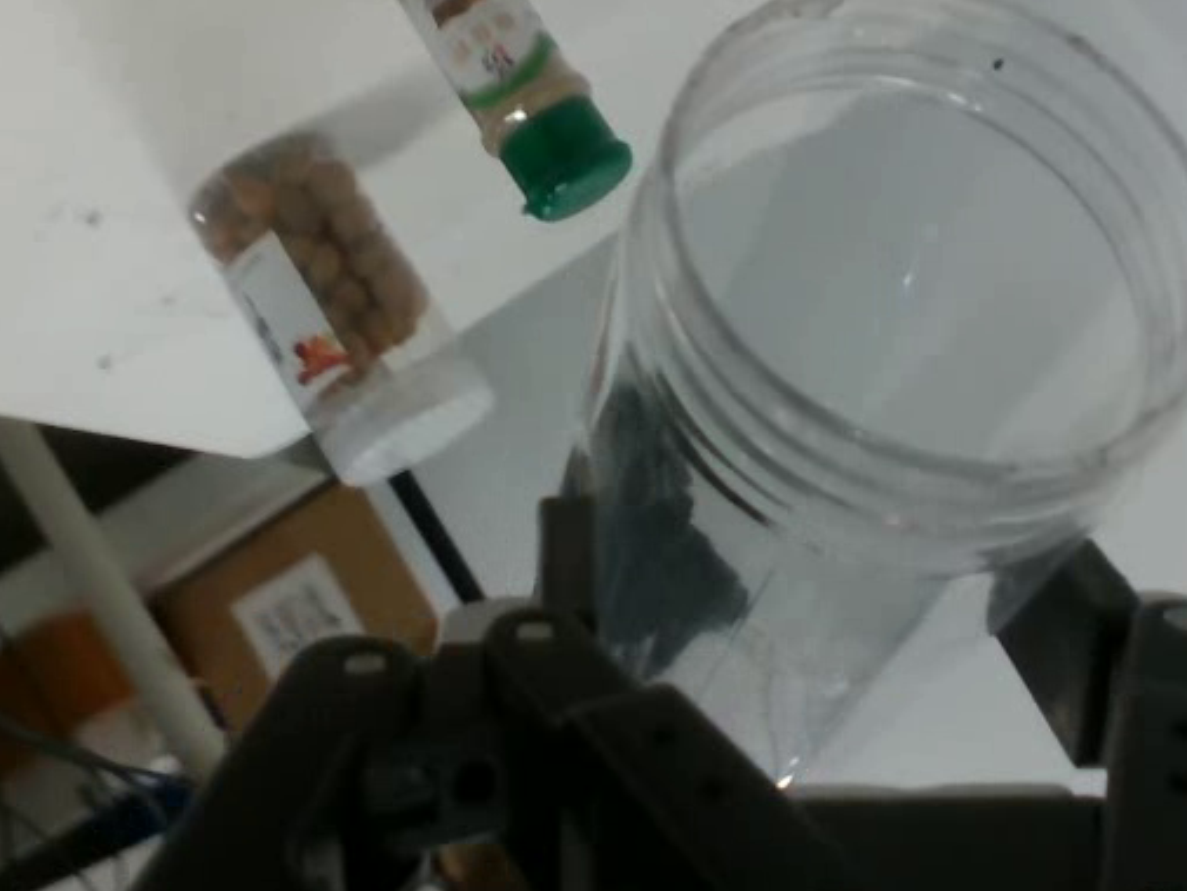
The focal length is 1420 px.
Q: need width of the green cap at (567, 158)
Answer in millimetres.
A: Around 31mm across.
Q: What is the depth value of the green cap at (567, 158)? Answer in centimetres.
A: It's about 41.8cm away.
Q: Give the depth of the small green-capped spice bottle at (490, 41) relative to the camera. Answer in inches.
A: I'd estimate 16.7in.
